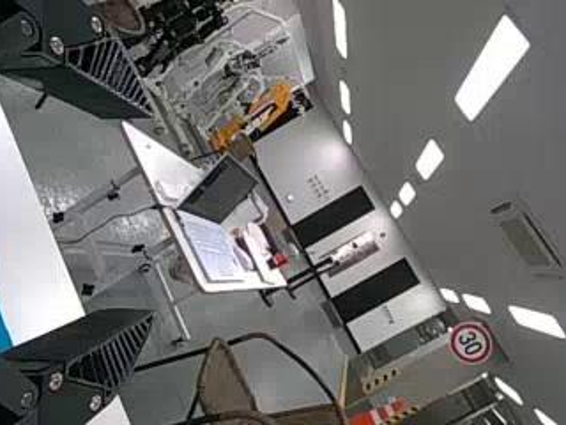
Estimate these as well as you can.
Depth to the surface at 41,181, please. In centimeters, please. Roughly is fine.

Somewhere near 194 cm.

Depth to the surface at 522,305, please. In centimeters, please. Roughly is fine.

Somewhere near 500 cm.

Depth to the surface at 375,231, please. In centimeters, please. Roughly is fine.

Somewhere near 882 cm.

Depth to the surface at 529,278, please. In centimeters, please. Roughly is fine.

Somewhere near 436 cm.

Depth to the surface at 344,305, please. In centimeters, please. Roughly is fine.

Somewhere near 910 cm.

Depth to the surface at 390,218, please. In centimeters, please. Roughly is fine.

Somewhere near 881 cm.

